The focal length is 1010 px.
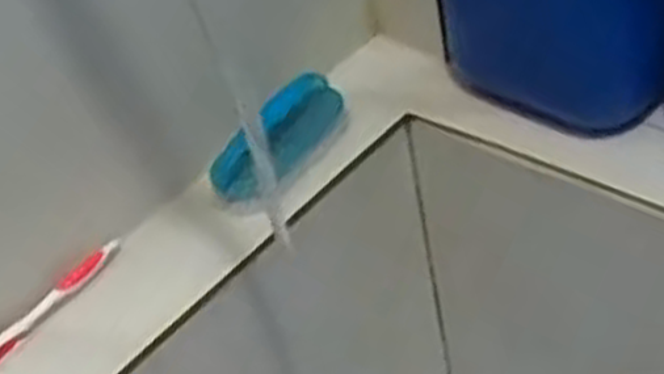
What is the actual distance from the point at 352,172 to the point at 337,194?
0.026 m

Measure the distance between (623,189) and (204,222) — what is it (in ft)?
0.958

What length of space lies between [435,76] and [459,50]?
36mm

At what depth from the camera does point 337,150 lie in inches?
29.30

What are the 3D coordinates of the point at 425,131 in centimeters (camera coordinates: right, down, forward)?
(7.1, -4.2, 76.6)

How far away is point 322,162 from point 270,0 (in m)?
0.154

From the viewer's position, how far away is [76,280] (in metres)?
0.697

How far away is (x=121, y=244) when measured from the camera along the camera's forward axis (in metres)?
0.718

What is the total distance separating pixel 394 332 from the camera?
863 mm

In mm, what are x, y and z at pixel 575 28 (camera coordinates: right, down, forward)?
(176, -116, 718)

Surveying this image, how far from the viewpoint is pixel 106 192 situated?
2.312ft

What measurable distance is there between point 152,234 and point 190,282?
0.050 m

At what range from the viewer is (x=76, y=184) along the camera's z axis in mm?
697

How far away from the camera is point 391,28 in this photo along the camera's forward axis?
0.831 meters

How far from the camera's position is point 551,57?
745 millimetres

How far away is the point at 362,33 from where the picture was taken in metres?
0.836

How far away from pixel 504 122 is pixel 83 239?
0.302m

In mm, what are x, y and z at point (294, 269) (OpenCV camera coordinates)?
(-27, 63, 792)
